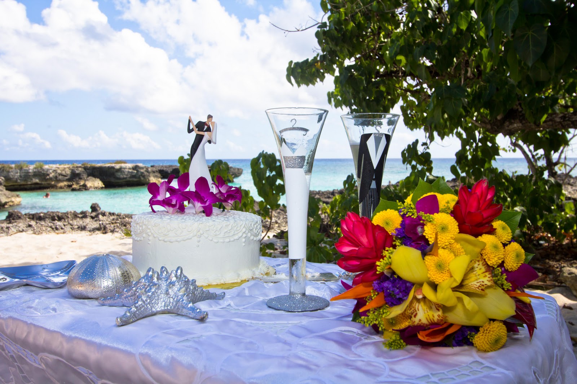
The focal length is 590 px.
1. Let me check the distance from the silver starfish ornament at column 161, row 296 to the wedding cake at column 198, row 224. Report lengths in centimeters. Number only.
17.4
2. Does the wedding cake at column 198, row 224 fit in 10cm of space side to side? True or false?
False.
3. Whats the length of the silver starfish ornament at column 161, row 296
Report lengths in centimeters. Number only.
13.8
